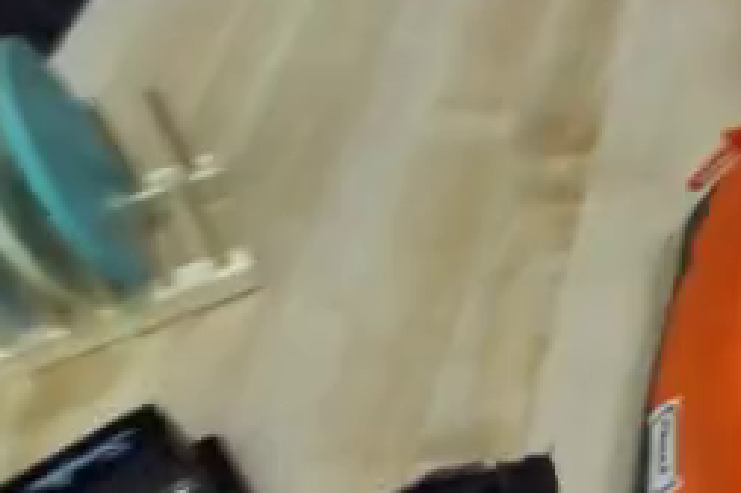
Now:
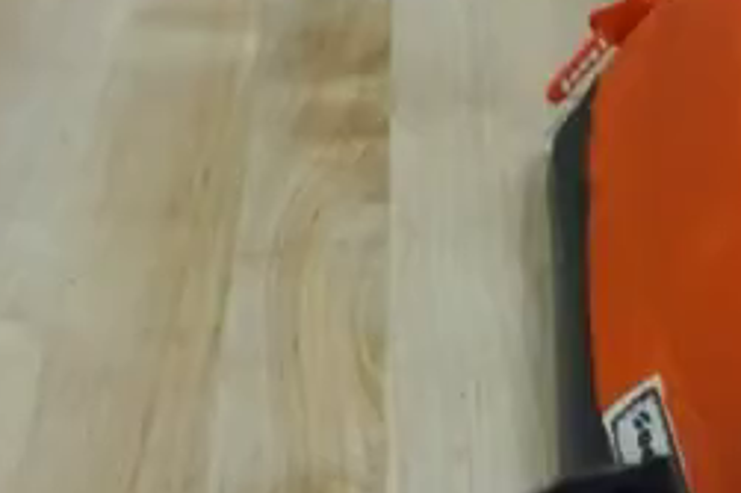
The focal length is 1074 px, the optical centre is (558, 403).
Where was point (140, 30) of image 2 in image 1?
[436, 114]
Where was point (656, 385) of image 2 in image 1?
[677, 404]
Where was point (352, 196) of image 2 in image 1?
[549, 244]
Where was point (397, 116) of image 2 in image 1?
[592, 187]
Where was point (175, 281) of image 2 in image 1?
[430, 293]
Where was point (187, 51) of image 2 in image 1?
[463, 131]
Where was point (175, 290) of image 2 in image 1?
[430, 298]
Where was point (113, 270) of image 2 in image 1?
[396, 281]
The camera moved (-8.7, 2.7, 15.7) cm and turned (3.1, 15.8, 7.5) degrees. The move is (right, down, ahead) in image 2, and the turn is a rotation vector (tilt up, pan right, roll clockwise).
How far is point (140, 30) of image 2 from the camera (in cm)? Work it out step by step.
Same point in image 1: (436, 114)
Lens distortion: small
With the camera's turn undone = (436, 114) rotated by (-3.1, -15.8, -7.5) degrees = (86, 195)
Parallax in y = 195 - 30 = 165 px
Pixels from centre = 195 - 403 = -208 px
Depth = (focal length * move down - pixels from centre * move ahead) / parallax = (1074 * 2.7 - (-208) * 15.7) / 165 = (2899.8 - (-3265.6)) / 165 = 6165.4 / 165 = 37.4 cm
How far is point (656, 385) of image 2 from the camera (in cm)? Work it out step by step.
Same point in image 1: (677, 404)
Lens distortion: small
With the camera's turn undone = (677, 404) rotated by (-3.1, -15.8, -7.5) degrees = (382, 467)
Parallax in x = 382 - 656 = -274 px
Pixels from centre = 382 - 558 = -176 px
Depth = (focal length * move right - pixels from centre * move ahead) / parallax = (1074 * (-8.7) - (-176) * 15.7) / (-274) = (-9343.8 - (-2763.2)) / (-274) = -6580.6 / (-274) = 24.0 cm
